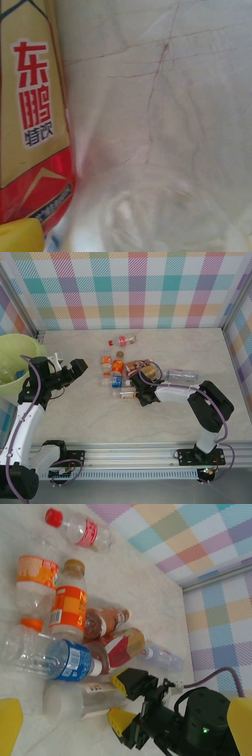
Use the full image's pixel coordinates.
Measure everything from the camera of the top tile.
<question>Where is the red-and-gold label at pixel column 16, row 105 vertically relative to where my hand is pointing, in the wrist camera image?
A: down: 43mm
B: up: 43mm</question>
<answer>B</answer>
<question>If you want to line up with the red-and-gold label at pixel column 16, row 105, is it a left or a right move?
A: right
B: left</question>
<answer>B</answer>
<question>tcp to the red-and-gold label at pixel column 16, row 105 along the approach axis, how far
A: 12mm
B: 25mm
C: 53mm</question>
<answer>A</answer>
